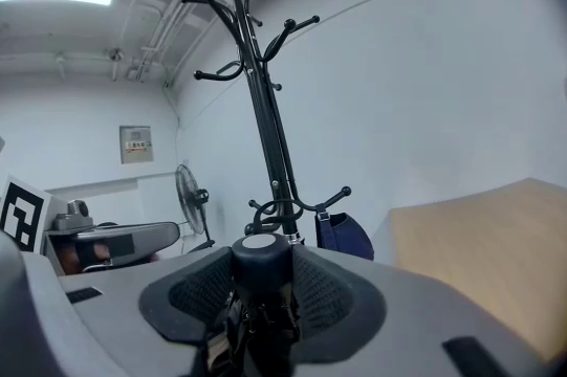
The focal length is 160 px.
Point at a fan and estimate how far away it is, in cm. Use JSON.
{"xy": [193, 198], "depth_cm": 158.7}
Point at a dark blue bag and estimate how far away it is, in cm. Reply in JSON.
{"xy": [344, 237], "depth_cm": 28.1}
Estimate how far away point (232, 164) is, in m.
1.70
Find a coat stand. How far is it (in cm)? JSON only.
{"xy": [268, 129], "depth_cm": 32.4}
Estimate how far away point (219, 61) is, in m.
1.71
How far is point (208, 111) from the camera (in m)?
1.90
